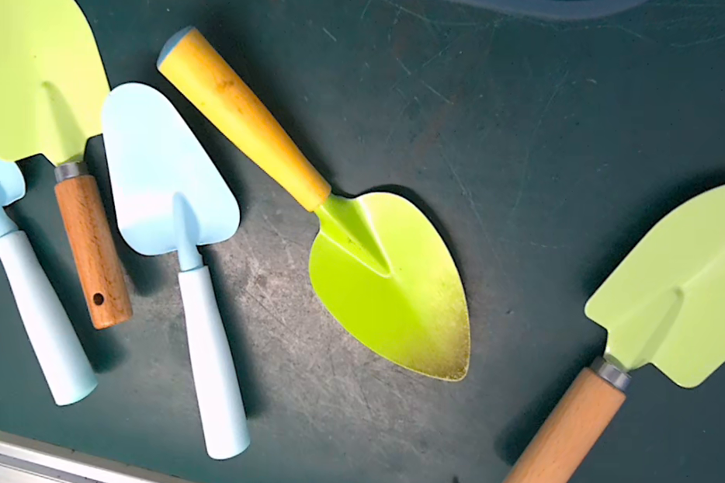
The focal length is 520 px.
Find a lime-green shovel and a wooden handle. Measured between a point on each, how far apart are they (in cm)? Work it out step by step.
Lime-green shovel: pixel (708, 277), depth ≈ 24.9 cm
Wooden handle: pixel (584, 413), depth ≈ 26.3 cm
Offset across the image ≈ 8.2 cm
Depth offset = 26.3 - 24.9 = 1.4 cm
Distance = sqrt(offset across the image^2 + depth offset^2) = sqrt(8.2^2 + 1.4^2) = 8.3 cm
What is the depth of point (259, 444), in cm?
33.1
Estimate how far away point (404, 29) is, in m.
0.250
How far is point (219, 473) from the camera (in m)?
0.345
